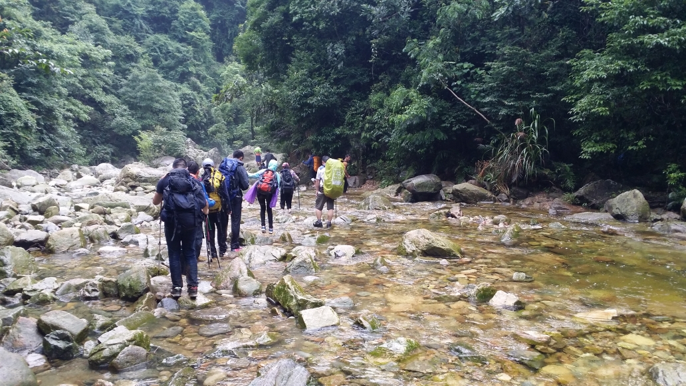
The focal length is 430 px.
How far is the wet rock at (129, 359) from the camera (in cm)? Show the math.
Edges: (110, 365), (147, 351)
True span ~ 33.3 cm
Span in pixels = sqrt((147 - 110)**2 + (365 - 351)**2) = 40 px
Depth = focal length * true span / span in pixels = 430 * 33.3 / 40 = 358.0 cm
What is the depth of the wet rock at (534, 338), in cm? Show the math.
Edges: (514, 336), (550, 336)
True span ~ 33.4 cm
Span in pixels = 550 - 514 = 36 px
Depth = focal length * true span / span in pixels = 430 * 33.4 / 36 = 398.9 cm
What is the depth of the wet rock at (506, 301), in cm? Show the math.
Edges: (489, 300), (524, 306)
True span ~ 40.6 cm
Span in pixels = sqrt((524 - 489)**2 + (306 - 300)**2) = 36 px
Depth = focal length * true span / span in pixels = 430 * 40.6 / 36 = 484.9 cm
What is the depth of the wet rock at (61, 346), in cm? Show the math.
Edges: (42, 345), (78, 345)
True span ~ 30.8 cm
Span in pixels = 78 - 42 = 36 px
Depth = focal length * true span / span in pixels = 430 * 30.8 / 36 = 367.9 cm
